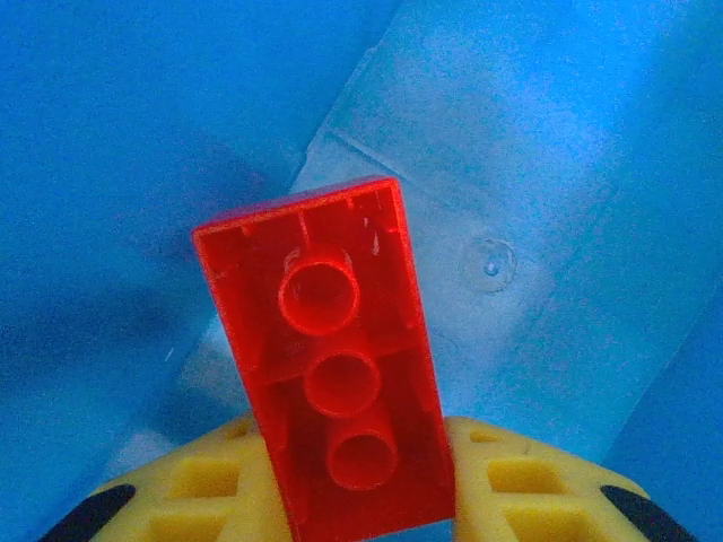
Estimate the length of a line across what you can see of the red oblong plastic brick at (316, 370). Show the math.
Actual span ≈ 3.1 cm
Edge pixels: (246, 388), (427, 342)
Apparent span = √((427 − 246)² + (388 − 342)²) = 187 px
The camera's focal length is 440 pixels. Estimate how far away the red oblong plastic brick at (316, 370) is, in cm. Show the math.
Distance = focal length × actual span ÷ apparent span = 440 × 3.1 ÷ 187 = 7.3 cm
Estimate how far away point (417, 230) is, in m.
0.13
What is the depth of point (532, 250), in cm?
13.1
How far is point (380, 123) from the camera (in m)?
0.13
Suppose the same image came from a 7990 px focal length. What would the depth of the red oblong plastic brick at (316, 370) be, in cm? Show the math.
Distance = focal length × actual span ÷ apparent span = 7990 × 3.1 ÷ 187 = 132.5 cm
